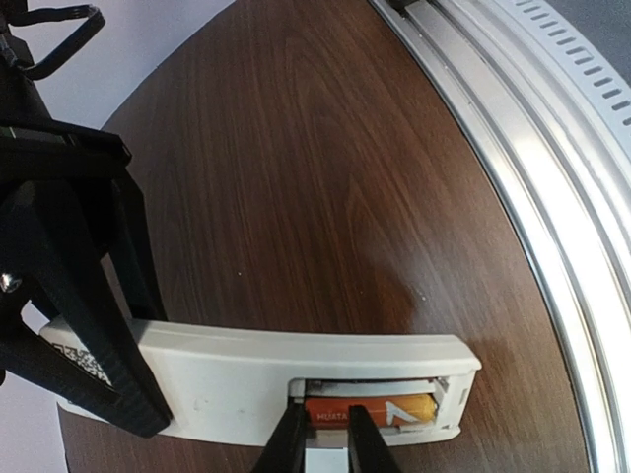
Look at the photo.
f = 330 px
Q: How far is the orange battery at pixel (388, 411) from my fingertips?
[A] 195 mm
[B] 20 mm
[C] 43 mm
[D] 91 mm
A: B
